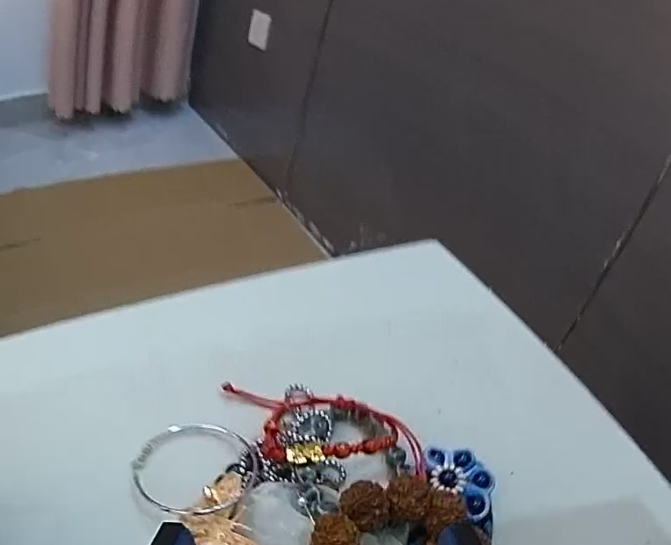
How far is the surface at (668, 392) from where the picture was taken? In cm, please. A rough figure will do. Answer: About 57 centimetres.
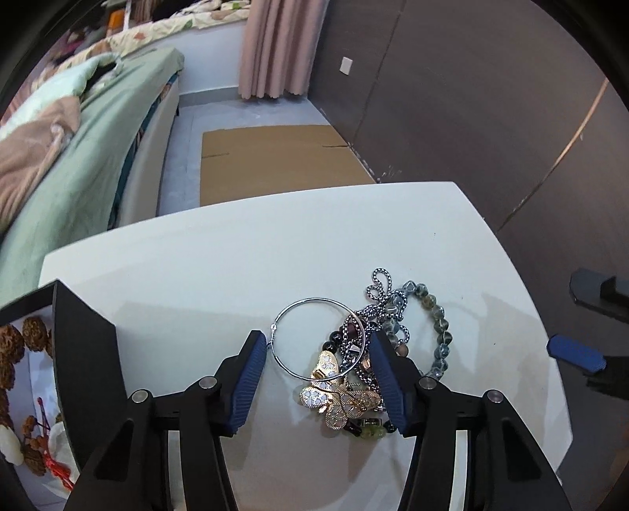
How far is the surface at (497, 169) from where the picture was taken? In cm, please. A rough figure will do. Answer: About 44 centimetres.
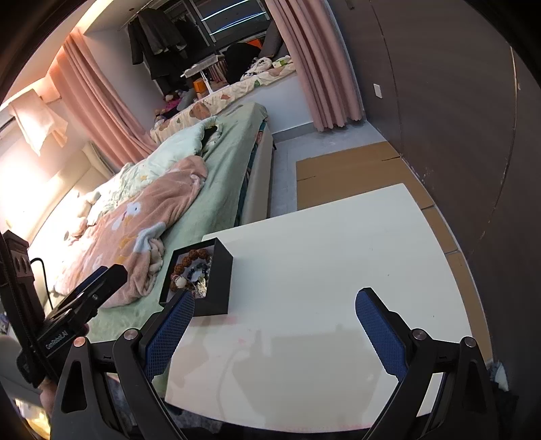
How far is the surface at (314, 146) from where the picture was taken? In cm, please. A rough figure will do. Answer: About 148 centimetres.
